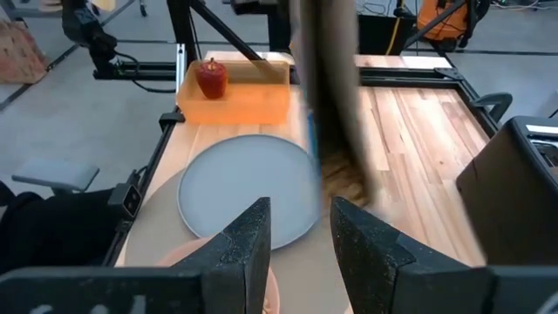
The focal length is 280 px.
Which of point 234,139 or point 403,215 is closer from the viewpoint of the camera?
point 403,215

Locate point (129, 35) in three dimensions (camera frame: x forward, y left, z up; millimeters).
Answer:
(2859, 1496, 1258)

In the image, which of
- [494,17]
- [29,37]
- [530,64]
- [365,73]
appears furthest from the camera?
[494,17]

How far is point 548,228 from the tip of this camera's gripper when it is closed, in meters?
0.40

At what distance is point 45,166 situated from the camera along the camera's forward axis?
881mm

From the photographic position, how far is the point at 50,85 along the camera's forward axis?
2.19 metres

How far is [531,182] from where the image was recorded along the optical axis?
37.5 cm

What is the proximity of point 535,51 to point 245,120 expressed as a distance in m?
3.39

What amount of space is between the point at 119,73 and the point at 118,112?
1330mm

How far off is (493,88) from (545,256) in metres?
2.49

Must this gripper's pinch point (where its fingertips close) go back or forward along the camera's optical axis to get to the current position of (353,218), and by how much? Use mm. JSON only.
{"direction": "back", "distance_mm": 22}

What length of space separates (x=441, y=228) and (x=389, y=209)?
8.9 centimetres

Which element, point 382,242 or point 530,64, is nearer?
point 382,242

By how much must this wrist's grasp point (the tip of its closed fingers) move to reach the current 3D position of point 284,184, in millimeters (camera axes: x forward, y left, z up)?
(423, -4, -29)

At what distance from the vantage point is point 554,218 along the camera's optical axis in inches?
13.34

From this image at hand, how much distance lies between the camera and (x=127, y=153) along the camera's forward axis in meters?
1.67

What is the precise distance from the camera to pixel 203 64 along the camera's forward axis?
0.69m

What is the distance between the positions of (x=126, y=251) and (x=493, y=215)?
0.57 metres

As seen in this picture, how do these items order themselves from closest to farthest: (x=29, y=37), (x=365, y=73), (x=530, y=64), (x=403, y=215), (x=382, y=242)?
(x=382, y=242)
(x=403, y=215)
(x=365, y=73)
(x=29, y=37)
(x=530, y=64)

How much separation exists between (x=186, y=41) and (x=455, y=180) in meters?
0.69

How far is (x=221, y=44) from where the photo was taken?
2.48 metres

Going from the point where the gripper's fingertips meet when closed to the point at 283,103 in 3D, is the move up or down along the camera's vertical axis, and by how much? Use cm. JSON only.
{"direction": "up", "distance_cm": 14.1}

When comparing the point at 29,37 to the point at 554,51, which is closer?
the point at 29,37

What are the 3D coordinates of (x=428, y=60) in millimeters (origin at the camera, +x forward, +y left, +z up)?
(856, -462, 300)

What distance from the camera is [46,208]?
2.501 feet

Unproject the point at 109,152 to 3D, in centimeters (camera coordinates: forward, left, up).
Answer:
(167.1, 99.2, 4.1)

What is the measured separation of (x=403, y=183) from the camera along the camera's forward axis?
0.55m
